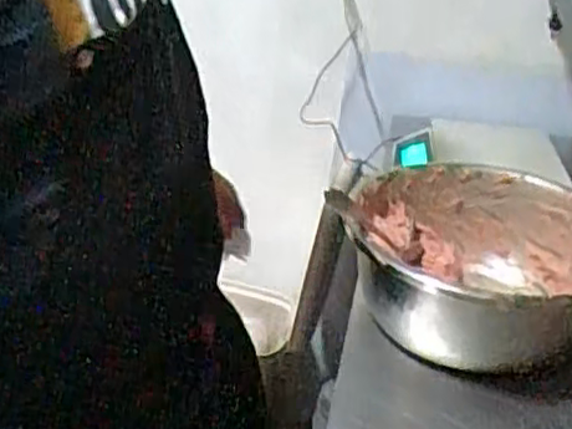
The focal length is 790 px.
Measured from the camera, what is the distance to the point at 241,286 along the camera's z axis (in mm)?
1706

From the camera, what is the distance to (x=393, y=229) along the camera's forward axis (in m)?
0.903

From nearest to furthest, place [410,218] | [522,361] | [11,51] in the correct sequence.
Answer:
[11,51] < [522,361] < [410,218]

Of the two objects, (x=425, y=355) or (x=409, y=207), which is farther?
(x=409, y=207)

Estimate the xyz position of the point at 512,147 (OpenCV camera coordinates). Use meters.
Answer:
(0.372, -0.110, 1.326)

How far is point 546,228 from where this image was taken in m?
0.977

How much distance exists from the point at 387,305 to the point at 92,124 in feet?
1.164

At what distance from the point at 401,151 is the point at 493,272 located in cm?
31.0

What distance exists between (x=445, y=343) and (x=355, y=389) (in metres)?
0.120

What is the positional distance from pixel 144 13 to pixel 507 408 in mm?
521

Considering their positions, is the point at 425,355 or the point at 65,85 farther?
the point at 425,355

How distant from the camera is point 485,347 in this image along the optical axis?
795mm

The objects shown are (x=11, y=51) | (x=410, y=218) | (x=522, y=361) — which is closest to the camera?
(x=11, y=51)

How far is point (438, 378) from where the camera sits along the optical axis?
0.821 m

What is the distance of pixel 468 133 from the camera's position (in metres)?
1.346

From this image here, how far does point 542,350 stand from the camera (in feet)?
2.596

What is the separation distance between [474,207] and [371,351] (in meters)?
0.234

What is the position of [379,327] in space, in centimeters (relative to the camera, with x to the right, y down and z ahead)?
(10.1, 12.2, 85.6)

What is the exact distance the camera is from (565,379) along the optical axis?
31.49 inches

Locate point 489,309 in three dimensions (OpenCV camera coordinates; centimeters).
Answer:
(19.1, 8.9, 75.6)

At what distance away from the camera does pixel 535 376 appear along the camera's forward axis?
0.804 metres

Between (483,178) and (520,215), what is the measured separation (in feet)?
0.248

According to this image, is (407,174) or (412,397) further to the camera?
(407,174)
